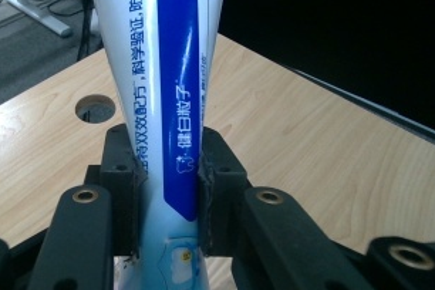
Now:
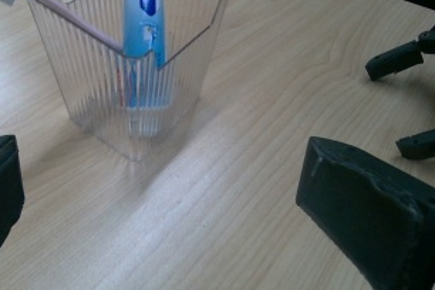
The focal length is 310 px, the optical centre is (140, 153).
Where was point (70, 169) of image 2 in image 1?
out of view
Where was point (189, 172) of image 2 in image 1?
out of view
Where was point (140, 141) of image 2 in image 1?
out of view
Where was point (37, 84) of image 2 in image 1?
hidden
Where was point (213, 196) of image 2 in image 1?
out of view
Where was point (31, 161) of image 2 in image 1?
out of view
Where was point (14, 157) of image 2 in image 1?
on the gripper
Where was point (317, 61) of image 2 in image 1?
[338, 233]
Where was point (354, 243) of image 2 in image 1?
on the gripper
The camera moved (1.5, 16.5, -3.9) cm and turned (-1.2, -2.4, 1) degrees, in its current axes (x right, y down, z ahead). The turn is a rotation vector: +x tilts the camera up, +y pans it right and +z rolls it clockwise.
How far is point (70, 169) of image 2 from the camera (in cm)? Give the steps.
Same point in image 1: out of view, so can't triangulate
Estimated depth ≈ 24.7 cm
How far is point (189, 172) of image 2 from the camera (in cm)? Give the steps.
Same point in image 1: out of view, so can't triangulate
Estimated depth ≈ 24.6 cm
